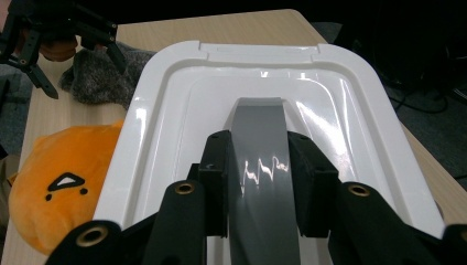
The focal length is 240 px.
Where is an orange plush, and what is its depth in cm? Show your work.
Position in the image: (61, 177)
Edge pixels: (36, 249), (76, 126)
Size in the image = sqrt((76 - 36)^2 + (249 - 126)^2) = 129 px
Real size ≈ 11.9 cm
Distance from the camera = focal length * real size / size in the image = 240 * 11.9 / 129 = 22.1 cm
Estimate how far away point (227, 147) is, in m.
0.09
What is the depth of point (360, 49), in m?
1.59
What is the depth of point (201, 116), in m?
0.16
